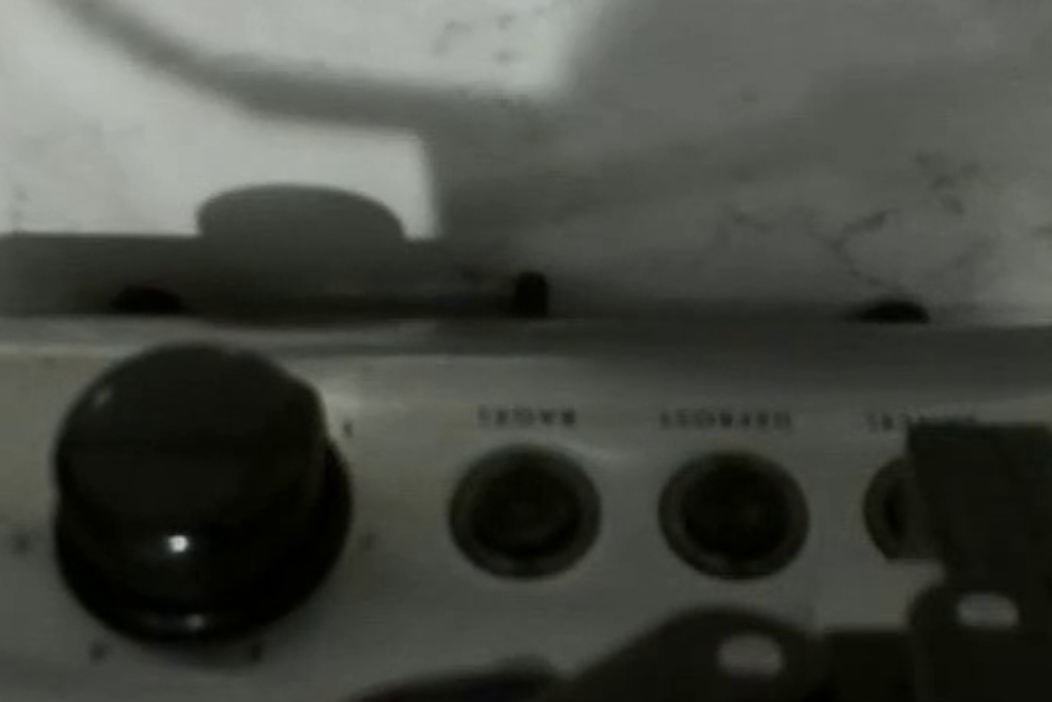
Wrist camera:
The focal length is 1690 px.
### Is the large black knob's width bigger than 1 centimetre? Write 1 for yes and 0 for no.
1

